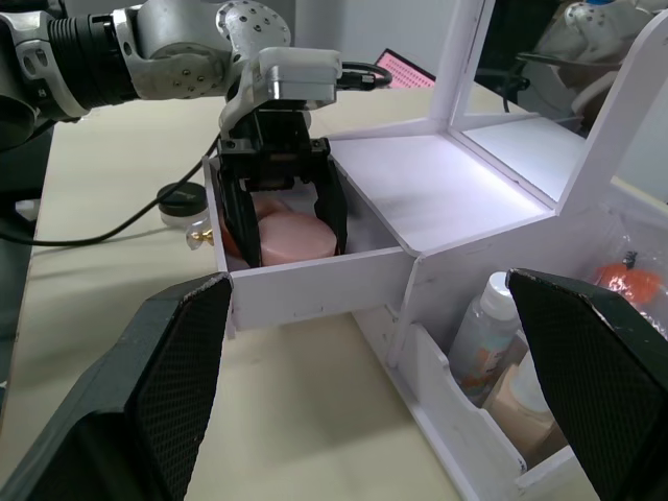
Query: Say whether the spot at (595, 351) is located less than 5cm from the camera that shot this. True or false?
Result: false
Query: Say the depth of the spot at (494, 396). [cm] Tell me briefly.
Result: Roughly 23.7cm from the viewpoint.
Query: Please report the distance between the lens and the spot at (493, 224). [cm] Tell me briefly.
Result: About 26.6cm from the camera.
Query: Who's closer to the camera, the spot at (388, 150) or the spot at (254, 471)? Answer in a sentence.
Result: The spot at (254, 471) is closer.
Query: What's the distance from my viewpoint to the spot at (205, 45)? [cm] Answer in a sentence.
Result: It's about 26.1cm away.
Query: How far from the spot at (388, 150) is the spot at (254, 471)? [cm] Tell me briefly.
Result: Just about 25.6cm.
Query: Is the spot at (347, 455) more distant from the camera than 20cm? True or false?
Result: true
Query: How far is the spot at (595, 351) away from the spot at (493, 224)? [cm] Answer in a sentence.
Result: They're about 20.6cm apart.
